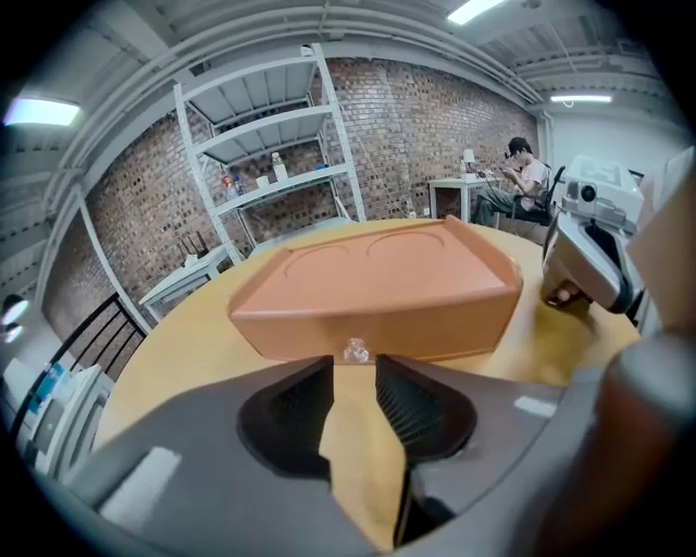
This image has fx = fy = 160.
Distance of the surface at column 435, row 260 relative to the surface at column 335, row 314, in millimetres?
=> Roughly 91mm in a straight line.
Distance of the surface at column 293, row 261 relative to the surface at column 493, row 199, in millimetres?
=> Roughly 2039mm in a straight line.
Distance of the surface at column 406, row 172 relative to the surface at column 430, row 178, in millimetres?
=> Roughly 371mm in a straight line.
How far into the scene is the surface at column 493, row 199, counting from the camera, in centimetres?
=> I'd estimate 128.2cm.
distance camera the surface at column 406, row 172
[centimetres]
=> 170.0cm or so.
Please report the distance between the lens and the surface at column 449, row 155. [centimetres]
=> It's 170.8cm away.
